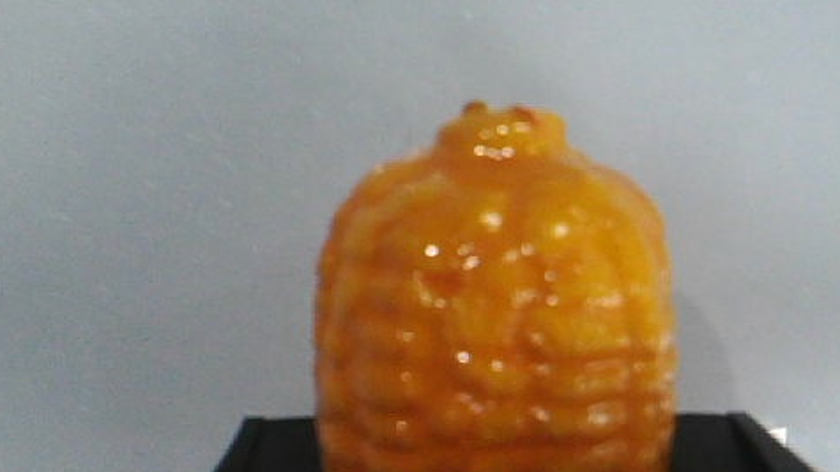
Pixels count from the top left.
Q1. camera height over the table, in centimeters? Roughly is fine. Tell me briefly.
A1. The camera is at 15 centimetres.

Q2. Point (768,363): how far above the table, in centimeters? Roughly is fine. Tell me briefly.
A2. It's 0 centimetres up.

